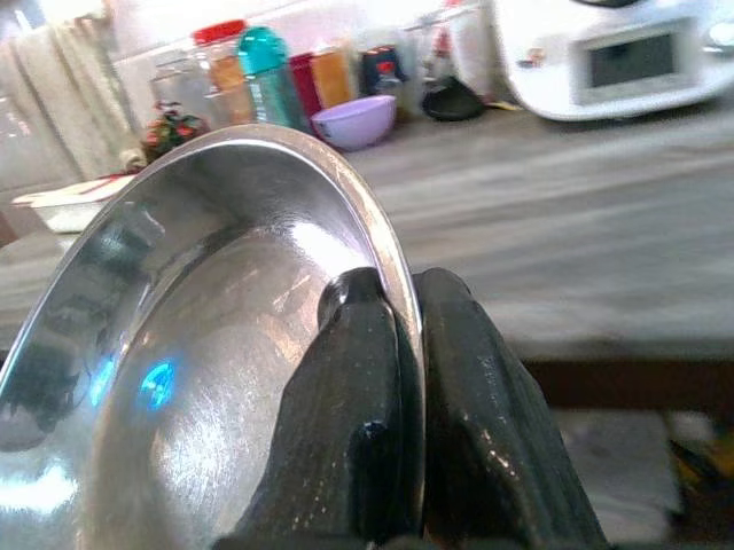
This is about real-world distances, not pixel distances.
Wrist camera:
Can you measure point (x=465, y=189) to point (x=435, y=484)?
39 centimeters

how far away is point (x=465, y=189) from the camera in this shot
43 centimeters

How far does point (x=195, y=423) lie from the point of view of this shot?
14 centimeters

Estimate the distance from the camera to point (x=43, y=382).
17 centimeters

depth of point (x=481, y=75)
73 centimeters

How far is it from point (x=36, y=92) over to point (x=43, y=382)?
114 centimeters

